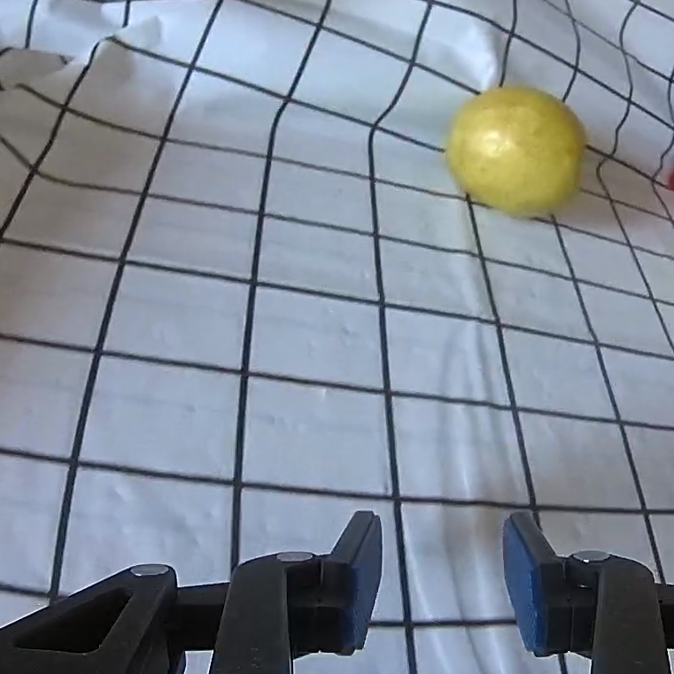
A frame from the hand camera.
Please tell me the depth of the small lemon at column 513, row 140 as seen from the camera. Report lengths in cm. 27.0 centimetres
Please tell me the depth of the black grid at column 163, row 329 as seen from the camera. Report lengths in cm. 19.9 centimetres
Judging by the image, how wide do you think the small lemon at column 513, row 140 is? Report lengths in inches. 2.3 inches
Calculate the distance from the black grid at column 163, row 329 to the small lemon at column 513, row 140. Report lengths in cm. 16.2 centimetres
